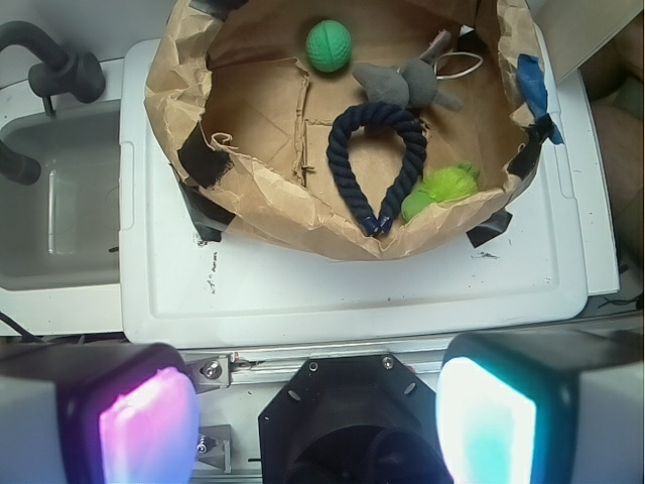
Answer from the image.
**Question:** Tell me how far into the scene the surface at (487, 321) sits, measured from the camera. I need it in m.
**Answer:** It's roughly 0.270 meters from the lens.

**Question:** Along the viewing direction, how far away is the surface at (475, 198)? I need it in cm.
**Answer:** Roughly 16.7 centimeters from the viewpoint.

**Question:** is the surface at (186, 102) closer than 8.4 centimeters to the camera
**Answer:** no

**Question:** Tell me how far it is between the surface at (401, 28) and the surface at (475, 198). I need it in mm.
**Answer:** Just about 213 millimeters.

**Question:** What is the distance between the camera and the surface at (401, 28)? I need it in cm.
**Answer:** 29.1 centimeters, roughly.

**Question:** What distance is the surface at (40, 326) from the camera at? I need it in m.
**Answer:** The camera is 0.294 meters from the surface at (40, 326).

